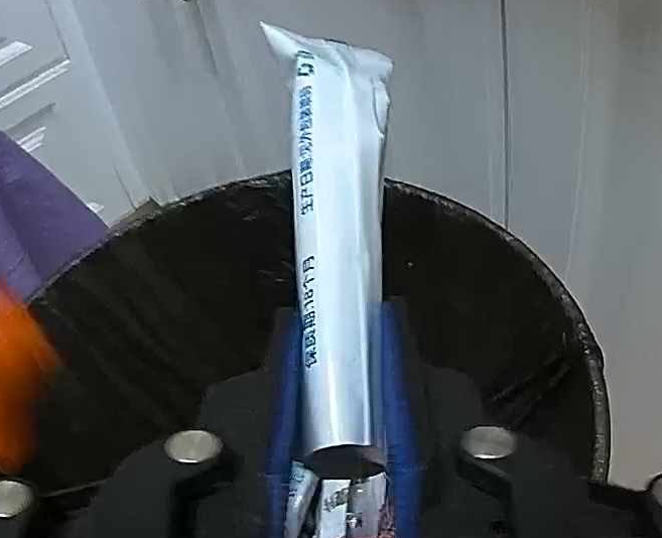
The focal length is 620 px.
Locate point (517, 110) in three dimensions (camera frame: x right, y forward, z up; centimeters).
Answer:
(10.8, 33.8, 9.0)

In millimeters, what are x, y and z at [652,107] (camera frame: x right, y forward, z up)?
(158, 266, 74)

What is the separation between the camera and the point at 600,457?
177 millimetres

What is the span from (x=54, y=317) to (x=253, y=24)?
12.29 inches

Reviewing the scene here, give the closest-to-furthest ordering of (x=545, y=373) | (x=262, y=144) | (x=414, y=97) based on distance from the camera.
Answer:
(x=545, y=373)
(x=414, y=97)
(x=262, y=144)

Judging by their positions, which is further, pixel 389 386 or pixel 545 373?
pixel 545 373

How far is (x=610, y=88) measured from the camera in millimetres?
279

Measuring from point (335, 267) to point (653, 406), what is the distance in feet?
1.242

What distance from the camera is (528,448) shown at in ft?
0.268

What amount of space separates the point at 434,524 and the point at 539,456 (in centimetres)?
1.8

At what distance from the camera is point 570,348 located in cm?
21.4

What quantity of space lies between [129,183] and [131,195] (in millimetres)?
25

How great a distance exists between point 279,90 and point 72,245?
0.262 meters

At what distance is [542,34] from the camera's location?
0.956 feet

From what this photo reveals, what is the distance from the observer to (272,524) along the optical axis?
74mm

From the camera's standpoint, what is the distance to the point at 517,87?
12.89 inches

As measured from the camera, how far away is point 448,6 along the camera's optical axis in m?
0.327

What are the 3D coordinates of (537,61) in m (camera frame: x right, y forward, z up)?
(0.112, 0.305, 0.109)

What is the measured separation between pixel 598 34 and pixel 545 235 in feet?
0.495

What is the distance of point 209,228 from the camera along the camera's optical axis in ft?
1.059

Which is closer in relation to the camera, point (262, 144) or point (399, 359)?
point (399, 359)

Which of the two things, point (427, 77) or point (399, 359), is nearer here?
point (399, 359)

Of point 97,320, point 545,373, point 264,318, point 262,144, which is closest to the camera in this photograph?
point 545,373
